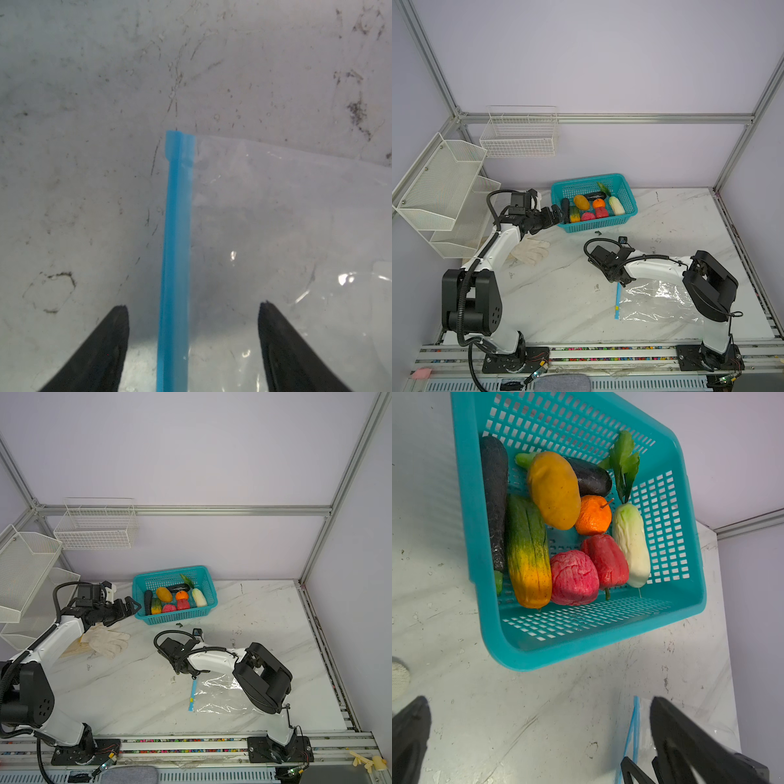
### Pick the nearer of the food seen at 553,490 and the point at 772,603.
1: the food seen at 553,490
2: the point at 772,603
1

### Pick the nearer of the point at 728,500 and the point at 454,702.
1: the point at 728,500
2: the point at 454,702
2

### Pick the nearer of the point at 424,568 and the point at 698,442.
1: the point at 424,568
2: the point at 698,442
1

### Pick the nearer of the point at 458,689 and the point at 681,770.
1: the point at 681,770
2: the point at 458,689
1

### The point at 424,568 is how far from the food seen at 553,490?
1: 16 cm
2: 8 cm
1

